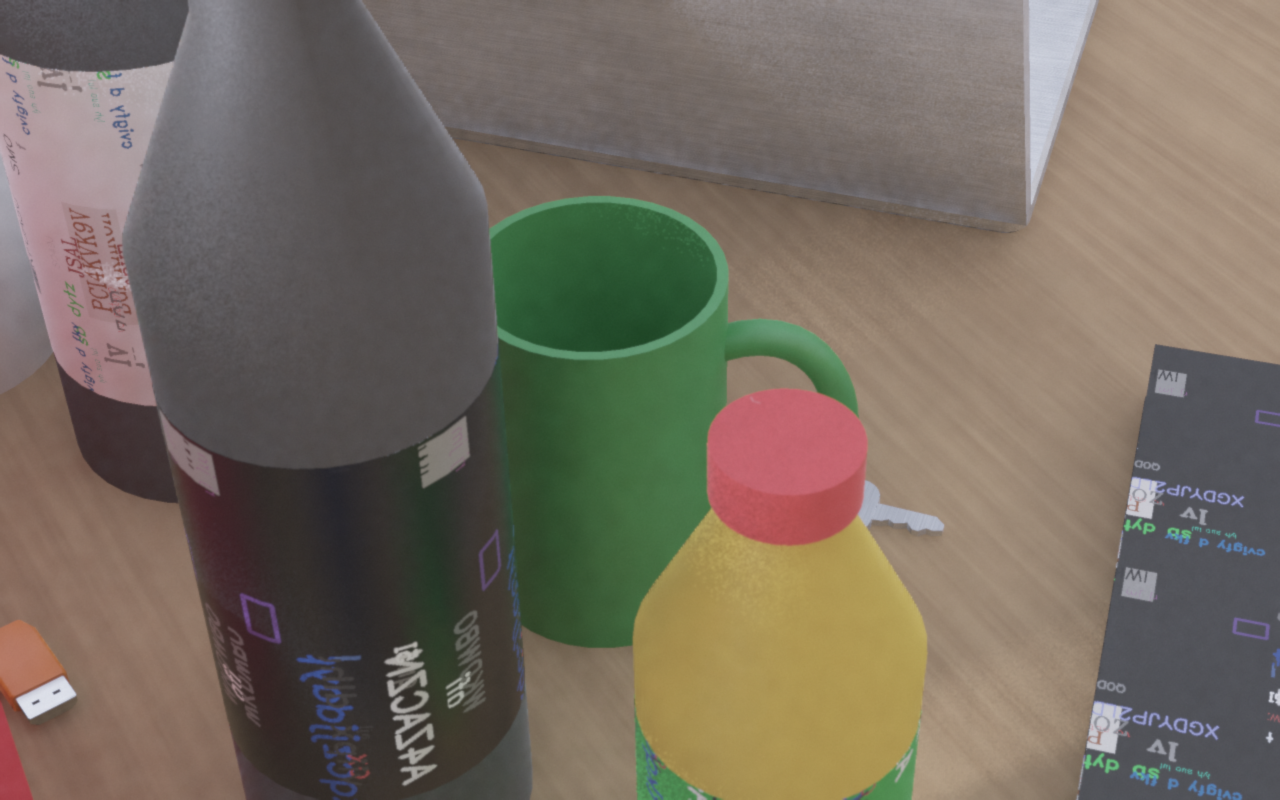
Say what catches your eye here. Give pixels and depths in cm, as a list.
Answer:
- bottle (779, 625): 39.3 cm

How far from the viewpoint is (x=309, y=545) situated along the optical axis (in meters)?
0.44

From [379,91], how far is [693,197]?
36.3 cm

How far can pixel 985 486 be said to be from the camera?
2.086ft

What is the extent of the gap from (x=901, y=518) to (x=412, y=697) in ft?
0.65

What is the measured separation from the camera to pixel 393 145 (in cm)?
40.2

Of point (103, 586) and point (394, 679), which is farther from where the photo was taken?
point (103, 586)

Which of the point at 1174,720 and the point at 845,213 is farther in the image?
the point at 845,213

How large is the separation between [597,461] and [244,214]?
167mm

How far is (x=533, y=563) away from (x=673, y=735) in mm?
167

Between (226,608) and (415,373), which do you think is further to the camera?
(226,608)

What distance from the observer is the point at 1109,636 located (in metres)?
0.56

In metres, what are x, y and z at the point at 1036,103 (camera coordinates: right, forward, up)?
(0.150, 0.777, 0.112)

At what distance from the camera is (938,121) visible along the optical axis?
664 millimetres

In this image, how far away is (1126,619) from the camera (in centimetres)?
56.2

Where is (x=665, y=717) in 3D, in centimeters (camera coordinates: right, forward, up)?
(0.5, 41.0, -6.3)

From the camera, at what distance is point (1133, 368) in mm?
677

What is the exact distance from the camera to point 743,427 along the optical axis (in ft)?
1.28
